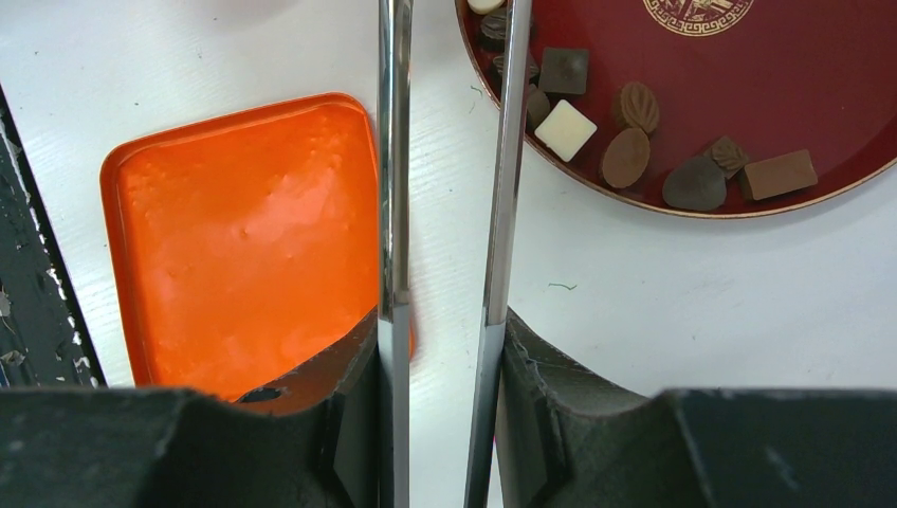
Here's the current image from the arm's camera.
measured fingertip distance to the chocolate at pixel [773, 177]: 8.9 inches
the red plate at pixel [767, 73] offset from gripper (L/R): Right 7.7 inches
fingertip advance needed to reach the red plate at pixel [767, 73]: 7.0 inches
